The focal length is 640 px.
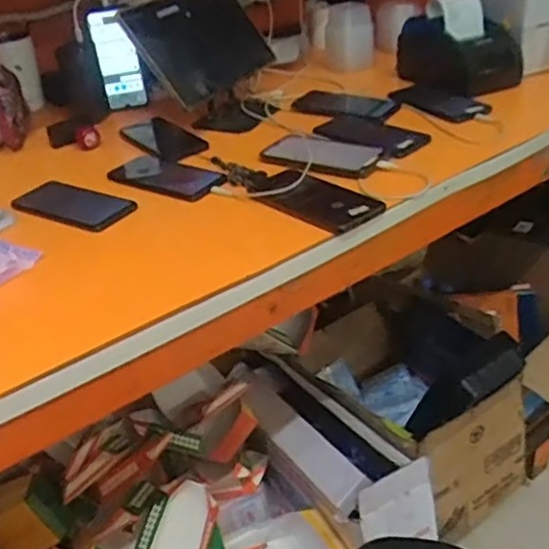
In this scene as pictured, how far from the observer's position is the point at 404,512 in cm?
93.0

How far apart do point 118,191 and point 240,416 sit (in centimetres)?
45.6

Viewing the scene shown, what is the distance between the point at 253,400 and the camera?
1121mm

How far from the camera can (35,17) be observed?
1.10 metres

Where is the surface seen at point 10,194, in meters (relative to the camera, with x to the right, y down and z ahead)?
(-0.363, -0.110, 0.881)

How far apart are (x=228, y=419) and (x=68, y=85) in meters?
0.64

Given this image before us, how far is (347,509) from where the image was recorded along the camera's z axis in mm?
900

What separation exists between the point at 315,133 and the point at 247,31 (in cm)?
25.6

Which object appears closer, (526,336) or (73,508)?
(73,508)

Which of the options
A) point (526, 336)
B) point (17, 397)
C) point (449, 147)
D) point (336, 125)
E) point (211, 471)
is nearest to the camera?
point (17, 397)

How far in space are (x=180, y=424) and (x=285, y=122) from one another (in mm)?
553

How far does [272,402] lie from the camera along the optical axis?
44.98 inches

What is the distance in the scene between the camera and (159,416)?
1126mm

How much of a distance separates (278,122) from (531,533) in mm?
1038

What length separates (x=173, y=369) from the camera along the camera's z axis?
632mm

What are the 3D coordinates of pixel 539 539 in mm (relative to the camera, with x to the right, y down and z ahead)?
(572, 571, 1391)

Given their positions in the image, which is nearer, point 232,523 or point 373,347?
point 232,523

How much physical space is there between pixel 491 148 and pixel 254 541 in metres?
0.73

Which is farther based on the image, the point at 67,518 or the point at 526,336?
the point at 526,336

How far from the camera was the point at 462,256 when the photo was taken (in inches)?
57.41

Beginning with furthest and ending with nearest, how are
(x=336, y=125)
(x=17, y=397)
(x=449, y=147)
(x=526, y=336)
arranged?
(x=526, y=336) → (x=336, y=125) → (x=449, y=147) → (x=17, y=397)

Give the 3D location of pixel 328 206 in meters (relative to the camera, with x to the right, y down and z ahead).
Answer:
(0.063, -0.078, 0.743)

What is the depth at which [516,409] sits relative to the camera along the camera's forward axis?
108.8cm
